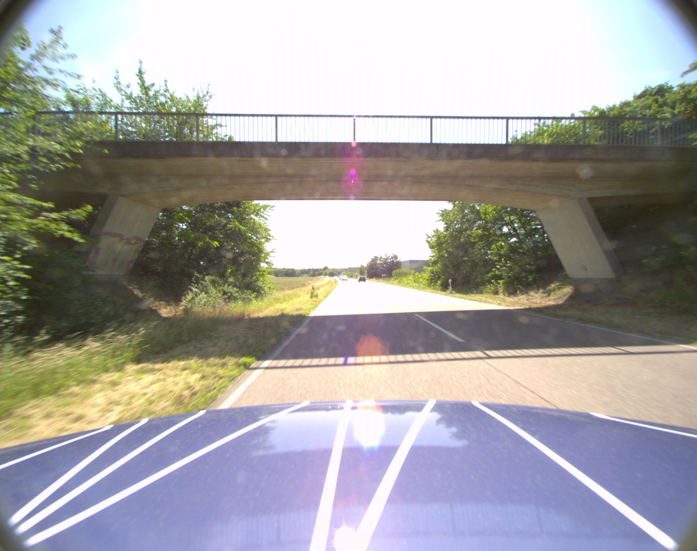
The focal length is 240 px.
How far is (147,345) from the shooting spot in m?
5.09

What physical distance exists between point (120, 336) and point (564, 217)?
15.7 meters

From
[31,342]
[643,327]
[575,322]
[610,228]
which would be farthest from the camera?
[610,228]

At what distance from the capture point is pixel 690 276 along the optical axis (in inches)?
287

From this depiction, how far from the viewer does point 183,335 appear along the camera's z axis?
5799 millimetres

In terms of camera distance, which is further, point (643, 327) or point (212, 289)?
point (212, 289)

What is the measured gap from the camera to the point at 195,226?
56.0 feet

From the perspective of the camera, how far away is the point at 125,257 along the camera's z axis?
10.7m

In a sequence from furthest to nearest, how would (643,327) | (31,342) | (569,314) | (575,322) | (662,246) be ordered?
(662,246) > (569,314) > (575,322) > (643,327) > (31,342)

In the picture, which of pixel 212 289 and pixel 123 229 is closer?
pixel 123 229

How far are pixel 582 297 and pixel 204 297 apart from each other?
16.7m

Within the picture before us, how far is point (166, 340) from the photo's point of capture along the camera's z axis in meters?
5.82

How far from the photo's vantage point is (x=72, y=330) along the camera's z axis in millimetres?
5493

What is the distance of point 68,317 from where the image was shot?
5.85 metres

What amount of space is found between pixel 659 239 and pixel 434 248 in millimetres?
15523

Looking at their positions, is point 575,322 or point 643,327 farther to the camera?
point 575,322

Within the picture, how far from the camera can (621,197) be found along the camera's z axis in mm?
9551

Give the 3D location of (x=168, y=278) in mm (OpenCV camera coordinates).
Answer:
(-9443, 3, 12755)

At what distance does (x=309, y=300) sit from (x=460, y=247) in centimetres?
1397

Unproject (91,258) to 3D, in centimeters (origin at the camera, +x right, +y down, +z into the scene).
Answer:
(-989, -74, 938)

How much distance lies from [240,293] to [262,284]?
14.2 ft

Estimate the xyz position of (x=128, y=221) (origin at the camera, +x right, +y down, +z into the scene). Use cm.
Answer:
(-907, -234, 1002)

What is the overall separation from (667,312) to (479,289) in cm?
1064
